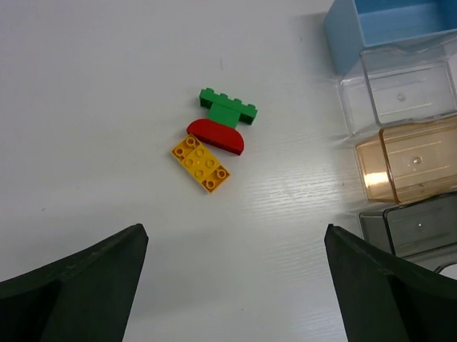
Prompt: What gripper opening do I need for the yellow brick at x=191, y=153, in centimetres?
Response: 3.1 centimetres

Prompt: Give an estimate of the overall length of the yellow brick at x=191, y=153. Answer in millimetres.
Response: 61 millimetres

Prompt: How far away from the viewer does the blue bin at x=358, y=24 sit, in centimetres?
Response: 31.0 centimetres

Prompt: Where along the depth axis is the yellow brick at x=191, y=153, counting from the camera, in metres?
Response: 0.337 metres

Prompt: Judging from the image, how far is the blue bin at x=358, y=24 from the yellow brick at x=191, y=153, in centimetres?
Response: 21.4 centimetres

